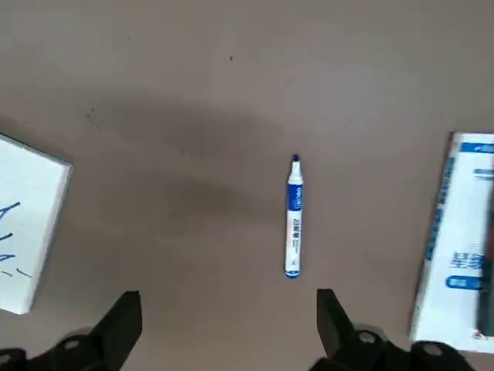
Input: Is a left pan the correct fix for the white book located at (33, 178) being off-centre?
Output: Yes
Input: For a person standing opposite the camera and facing it, which side of the white book located at (33, 178) is the marker located at (296, 181) on from their point of view, left or right?
Output: Left
